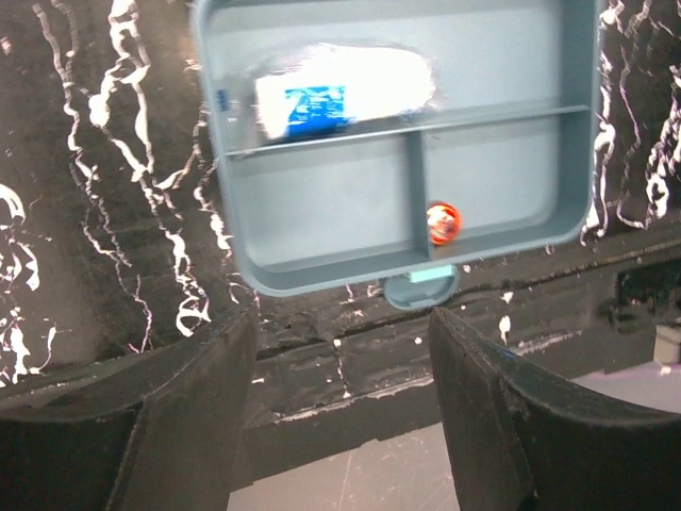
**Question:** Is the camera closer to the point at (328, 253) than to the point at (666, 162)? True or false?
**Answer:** true

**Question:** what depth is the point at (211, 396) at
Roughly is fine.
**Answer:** 101 mm

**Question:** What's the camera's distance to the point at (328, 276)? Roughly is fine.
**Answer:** 259 mm

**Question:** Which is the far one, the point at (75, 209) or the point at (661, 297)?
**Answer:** the point at (661, 297)

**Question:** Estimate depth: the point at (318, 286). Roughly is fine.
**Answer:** 251 mm

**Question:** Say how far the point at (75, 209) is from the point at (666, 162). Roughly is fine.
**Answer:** 522 mm

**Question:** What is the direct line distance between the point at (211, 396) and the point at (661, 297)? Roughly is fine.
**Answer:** 517 mm

